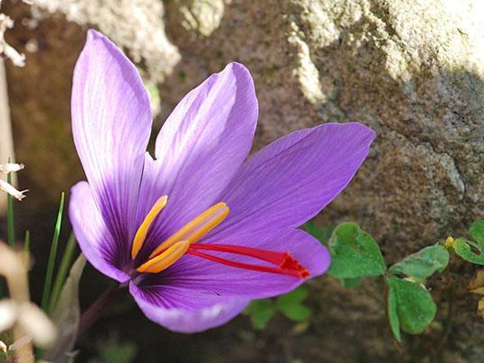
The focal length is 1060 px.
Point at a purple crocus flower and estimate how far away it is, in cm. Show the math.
Pixel: (197, 193)
Endpoints: (72, 128), (327, 258)
Size in the image = √((327 - 72)² + (258 - 128)²) = 286 px
Real size ≈ 5.4 cm
Distance from the camera = focal length × real size / size in the image = 1060 × 5.4 / 286 = 20.0 cm
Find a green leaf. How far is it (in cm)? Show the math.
Pixel: (52, 258)
Endpoints: (43, 310), (62, 193)
Size in the image = √((62 - 43)² + (310 - 193)²) = 119 px
Real size ≈ 2.6 cm
Distance from the camera = focal length × real size / size in the image = 1060 × 2.6 / 119 = 23.2 cm
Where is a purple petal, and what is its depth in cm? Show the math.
Pixel: (111, 129)
Endpoints: (97, 32), (124, 254)
Size in the image = √((124 - 97)² + (254 - 32)²) = 224 px
Real size ≈ 4.1 cm
Distance from the camera = focal length × real size / size in the image = 1060 × 4.1 / 224 = 19.4 cm
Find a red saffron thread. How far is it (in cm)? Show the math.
Pixel: (256, 253)
Endpoints: (189, 247), (308, 270)
Size in the image = √((308 - 189)² + (270 - 247)²) = 121 px
Real size ≈ 2.1 cm
Distance from the camera = focal length × real size / size in the image = 1060 × 2.1 / 121 = 18.4 cm
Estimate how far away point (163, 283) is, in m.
0.205
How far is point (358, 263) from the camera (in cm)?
20.5
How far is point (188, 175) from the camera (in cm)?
20.5
